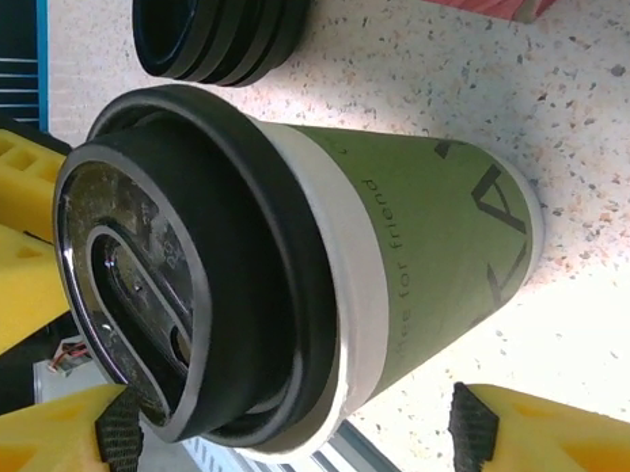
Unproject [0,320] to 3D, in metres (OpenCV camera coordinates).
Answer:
(-0.085, 0.023, 0.139)

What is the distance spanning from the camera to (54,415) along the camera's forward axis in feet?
0.253

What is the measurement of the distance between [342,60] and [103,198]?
0.152m

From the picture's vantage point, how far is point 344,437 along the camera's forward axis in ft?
0.926

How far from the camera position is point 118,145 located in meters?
0.103

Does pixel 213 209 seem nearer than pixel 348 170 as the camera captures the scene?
Yes

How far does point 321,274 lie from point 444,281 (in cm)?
4.4

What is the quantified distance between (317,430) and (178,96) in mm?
75

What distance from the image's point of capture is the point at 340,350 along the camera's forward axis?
10.2cm

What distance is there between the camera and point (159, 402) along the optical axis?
0.118 meters

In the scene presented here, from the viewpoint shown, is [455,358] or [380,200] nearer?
[380,200]

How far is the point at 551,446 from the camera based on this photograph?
0.070 metres

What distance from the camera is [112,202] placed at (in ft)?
0.382

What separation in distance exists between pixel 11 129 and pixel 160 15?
11.7 cm

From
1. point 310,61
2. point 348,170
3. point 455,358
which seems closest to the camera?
point 348,170

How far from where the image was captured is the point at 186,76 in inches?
9.32

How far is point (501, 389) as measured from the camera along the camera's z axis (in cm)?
8.8

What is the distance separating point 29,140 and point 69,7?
38.8 cm

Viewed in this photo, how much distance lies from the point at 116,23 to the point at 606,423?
438 mm

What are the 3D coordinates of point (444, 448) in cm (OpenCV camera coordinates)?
(5.5, 9.0, 23.2)

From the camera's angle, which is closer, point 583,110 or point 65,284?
point 65,284

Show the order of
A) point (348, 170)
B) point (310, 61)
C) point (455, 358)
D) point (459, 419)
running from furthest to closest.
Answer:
point (310, 61), point (455, 358), point (348, 170), point (459, 419)

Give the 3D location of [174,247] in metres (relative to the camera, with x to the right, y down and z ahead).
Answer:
(-0.028, 0.002, 0.105)
